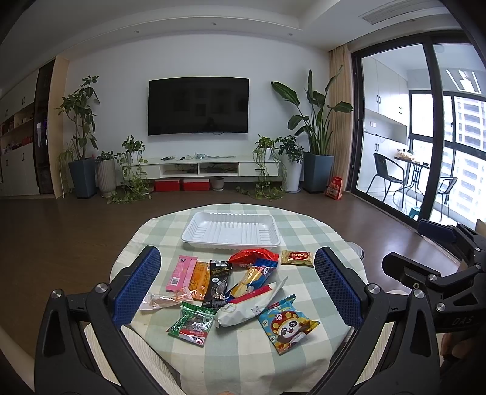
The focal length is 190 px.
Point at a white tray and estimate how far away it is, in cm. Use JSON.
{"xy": [227, 231], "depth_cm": 60.9}
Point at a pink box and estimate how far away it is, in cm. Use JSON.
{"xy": [181, 276], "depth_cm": 38.3}
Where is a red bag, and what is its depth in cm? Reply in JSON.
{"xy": [334, 190], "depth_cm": 228.2}
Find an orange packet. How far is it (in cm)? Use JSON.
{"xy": [200, 280], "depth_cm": 38.0}
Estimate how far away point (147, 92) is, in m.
2.07
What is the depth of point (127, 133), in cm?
218.9
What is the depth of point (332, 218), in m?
1.77
